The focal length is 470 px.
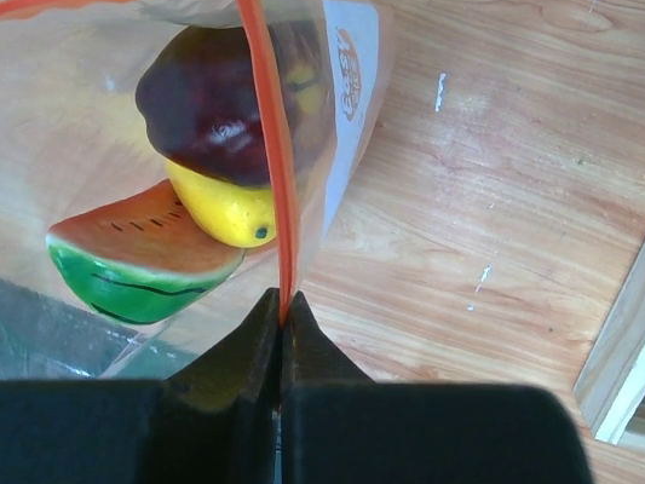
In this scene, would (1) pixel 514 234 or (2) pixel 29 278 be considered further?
(2) pixel 29 278

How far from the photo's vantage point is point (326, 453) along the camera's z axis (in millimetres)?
30

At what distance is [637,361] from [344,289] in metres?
0.21

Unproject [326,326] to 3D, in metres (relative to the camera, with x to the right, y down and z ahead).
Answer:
(0.003, 0.074, 0.417)

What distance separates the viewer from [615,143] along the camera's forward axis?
32.2 centimetres

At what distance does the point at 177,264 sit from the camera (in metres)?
0.23

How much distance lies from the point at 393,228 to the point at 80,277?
0.770 ft

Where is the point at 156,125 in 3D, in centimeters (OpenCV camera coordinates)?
(-7.3, -5.1, 20.3)

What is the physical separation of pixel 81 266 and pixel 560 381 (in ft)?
1.24

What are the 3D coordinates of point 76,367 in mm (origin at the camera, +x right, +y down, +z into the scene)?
(-262, 134, 489)

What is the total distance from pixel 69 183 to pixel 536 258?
39.6 cm

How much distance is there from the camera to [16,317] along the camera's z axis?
0.48 meters

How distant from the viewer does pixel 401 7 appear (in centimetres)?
31.2

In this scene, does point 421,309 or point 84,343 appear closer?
point 421,309

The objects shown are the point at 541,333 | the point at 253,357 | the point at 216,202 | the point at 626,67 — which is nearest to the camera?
the point at 253,357

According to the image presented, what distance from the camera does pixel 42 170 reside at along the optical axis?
40.8cm

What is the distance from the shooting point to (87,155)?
39.5 centimetres

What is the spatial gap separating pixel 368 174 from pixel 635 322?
21.4cm

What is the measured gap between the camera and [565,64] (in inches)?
12.16

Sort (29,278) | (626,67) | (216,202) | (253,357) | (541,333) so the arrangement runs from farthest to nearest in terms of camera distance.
1. (29,278)
2. (541,333)
3. (626,67)
4. (216,202)
5. (253,357)

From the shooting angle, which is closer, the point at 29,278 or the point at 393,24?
the point at 393,24

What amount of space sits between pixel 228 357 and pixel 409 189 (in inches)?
11.32

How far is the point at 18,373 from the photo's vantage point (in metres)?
0.51
